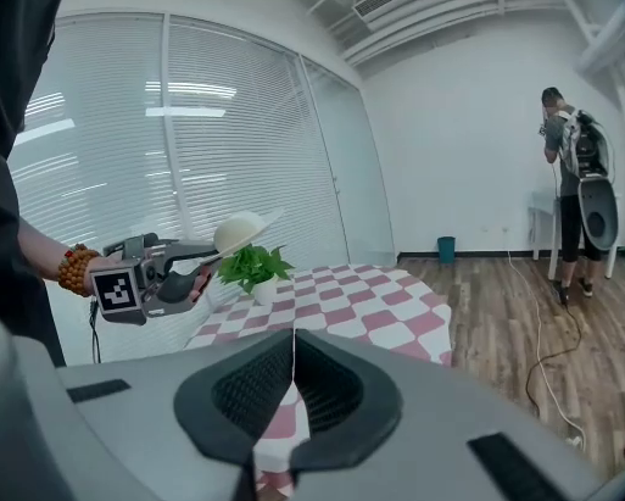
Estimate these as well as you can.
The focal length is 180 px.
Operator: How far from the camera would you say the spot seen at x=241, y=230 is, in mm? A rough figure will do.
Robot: 250 millimeters.
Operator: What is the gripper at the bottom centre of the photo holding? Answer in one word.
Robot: Nothing
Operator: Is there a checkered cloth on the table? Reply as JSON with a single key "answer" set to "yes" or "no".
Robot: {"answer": "yes"}
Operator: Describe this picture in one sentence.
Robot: In a room with a wood-look floor and blinds behind glass, a table with a checkered cloth and a leafy potted plant stands ahead of the camera, while a hand with a beaded bracelet holds a gripper device on the left and a person wearing a backpack stands on the right.
